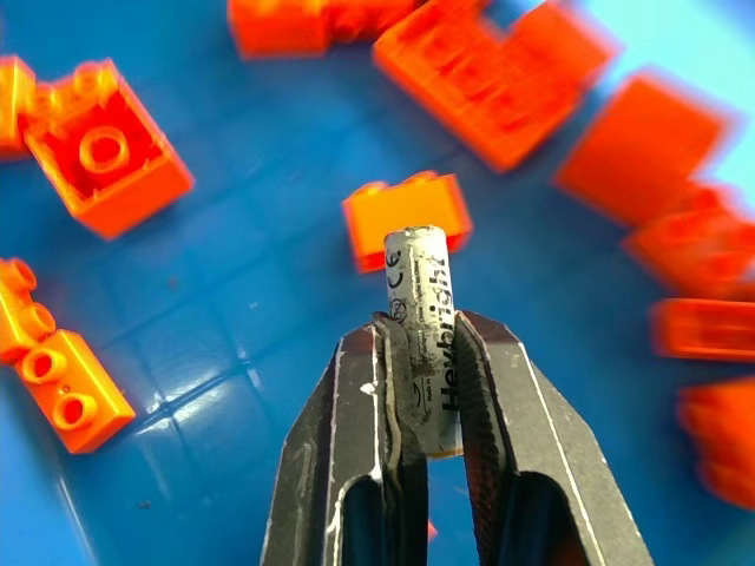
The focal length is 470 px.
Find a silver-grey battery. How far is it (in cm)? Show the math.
Location: (422, 335)
Endpoints: (412, 226), (437, 456)
Apparent span = √((437 − 412)² + (456 − 226)²) = 231 px
True span ≈ 4.7 cm
Distance from the camera = focal length × true span / apparent span = 470 × 4.7 / 231 = 9.6 cm
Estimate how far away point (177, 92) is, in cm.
15.6
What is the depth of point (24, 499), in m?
0.12
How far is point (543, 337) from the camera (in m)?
0.14
